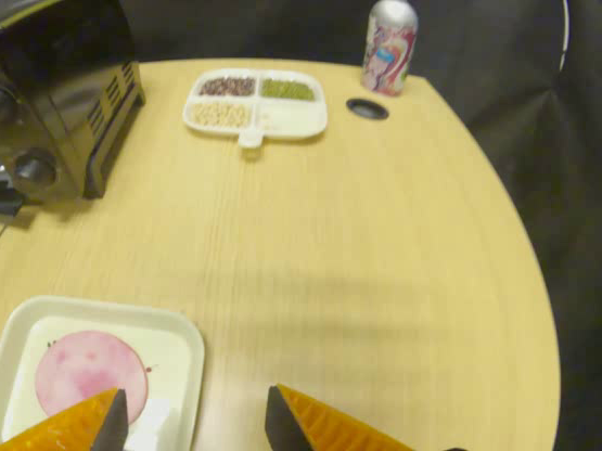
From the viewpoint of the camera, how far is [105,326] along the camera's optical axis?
8.26 inches

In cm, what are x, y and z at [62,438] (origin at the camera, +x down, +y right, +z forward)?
(7.9, -7.1, 7.3)

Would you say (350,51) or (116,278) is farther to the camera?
(350,51)

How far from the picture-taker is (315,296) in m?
0.250

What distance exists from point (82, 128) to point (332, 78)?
36.4 cm

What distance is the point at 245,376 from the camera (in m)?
0.204

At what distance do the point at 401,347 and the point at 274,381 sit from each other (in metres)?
0.095

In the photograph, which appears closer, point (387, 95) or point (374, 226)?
point (374, 226)

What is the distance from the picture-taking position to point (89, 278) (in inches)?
9.14

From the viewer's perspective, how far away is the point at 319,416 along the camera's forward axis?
0.114 meters

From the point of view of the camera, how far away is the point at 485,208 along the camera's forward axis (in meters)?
0.344

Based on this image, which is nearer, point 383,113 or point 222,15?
point 383,113

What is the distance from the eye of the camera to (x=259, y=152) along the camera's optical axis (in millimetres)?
347

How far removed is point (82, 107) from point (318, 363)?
29.4cm

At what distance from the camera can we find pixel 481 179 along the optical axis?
14.84 inches

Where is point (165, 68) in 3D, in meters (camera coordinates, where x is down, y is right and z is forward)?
(-0.291, -0.192, 0.480)

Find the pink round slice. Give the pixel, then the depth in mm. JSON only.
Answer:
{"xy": [90, 375], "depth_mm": 181}

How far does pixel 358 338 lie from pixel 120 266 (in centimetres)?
18.9
